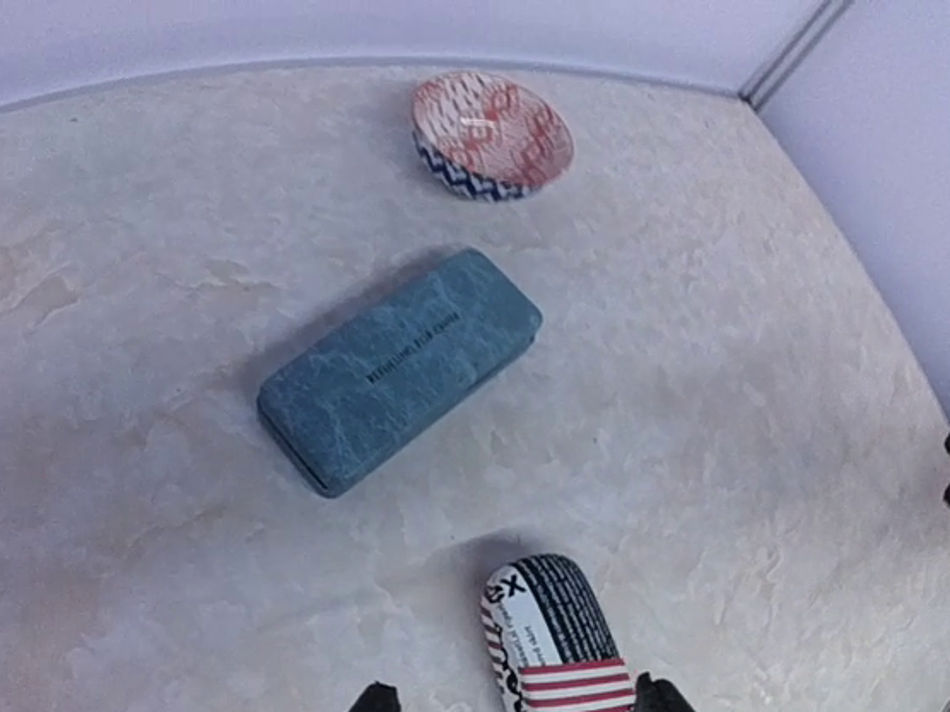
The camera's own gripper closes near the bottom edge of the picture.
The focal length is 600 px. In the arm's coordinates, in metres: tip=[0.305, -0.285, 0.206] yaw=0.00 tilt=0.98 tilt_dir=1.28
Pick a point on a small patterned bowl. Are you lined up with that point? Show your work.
Small patterned bowl: pixel (489, 137)
Spot straight below the gripper: (358, 696)
Gap right in the picture: about 0.058 m
Gap up in the picture: about 0.387 m
Picture right, in the arm's axes = (cos(yaw), sin(yaw)) = (cos(0.00), sin(0.00)) = (1.000, 0.000)
Picture up, in the arm's axes = (-sin(yaw), cos(yaw)) = (0.000, 1.000)
Move = gap right * picture right + gap up * picture up = 0.058 * (1.000, 0.000) + 0.387 * (0.000, 1.000) = (0.058, 0.387) m
Target = tip + move = (0.305, -0.285) + (0.058, 0.387) = (0.363, 0.102) m
Length of the move = sqrt(0.058^2 + 0.387^2) = 0.391 m
Lined up (within 0.02 m)? 0.391 >= 0.02, so no
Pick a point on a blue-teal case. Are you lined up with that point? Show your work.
Blue-teal case: pixel (395, 367)
Spot straight below the gripper: (358, 696)
Gap right in the picture: about 0.003 m
Gap up in the picture: about 0.160 m
Picture right, in the arm's axes = (cos(yaw), sin(yaw)) = (cos(0.00), sin(0.00)) = (1.000, 0.000)
Picture up, in the arm's axes = (-sin(yaw), cos(yaw)) = (0.000, 1.000)
Move = gap right * picture right + gap up * picture up = 0.003 * (1.000, 0.000) + 0.160 * (0.000, 1.000) = (0.003, 0.160) m
Target = tip + move = (0.305, -0.285) + (0.003, 0.160) = (0.308, -0.125) m
Length of the move = sqrt(0.003^2 + 0.160^2) = 0.160 m
Lined up (within 0.02 m)? 0.160 >= 0.02, so no
